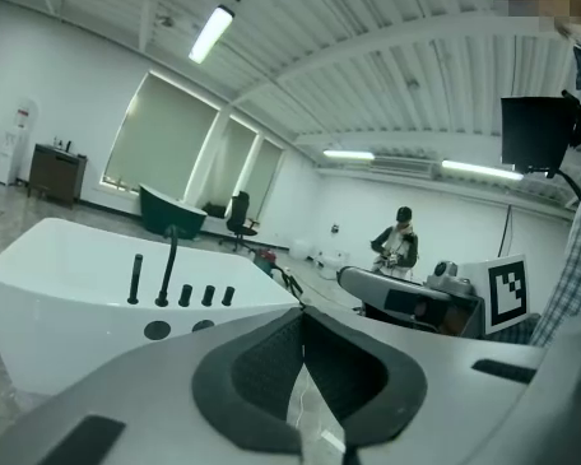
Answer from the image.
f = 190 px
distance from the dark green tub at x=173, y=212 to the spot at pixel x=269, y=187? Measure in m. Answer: 2.58 metres.
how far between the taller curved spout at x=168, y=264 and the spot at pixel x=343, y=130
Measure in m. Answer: 3.85 metres.
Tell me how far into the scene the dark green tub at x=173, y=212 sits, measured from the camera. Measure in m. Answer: 2.98 metres.
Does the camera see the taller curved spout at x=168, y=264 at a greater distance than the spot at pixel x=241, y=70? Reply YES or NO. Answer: NO.
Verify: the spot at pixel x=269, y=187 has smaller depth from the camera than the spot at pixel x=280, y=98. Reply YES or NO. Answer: NO.
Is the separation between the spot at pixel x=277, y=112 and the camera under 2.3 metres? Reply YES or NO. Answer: NO.
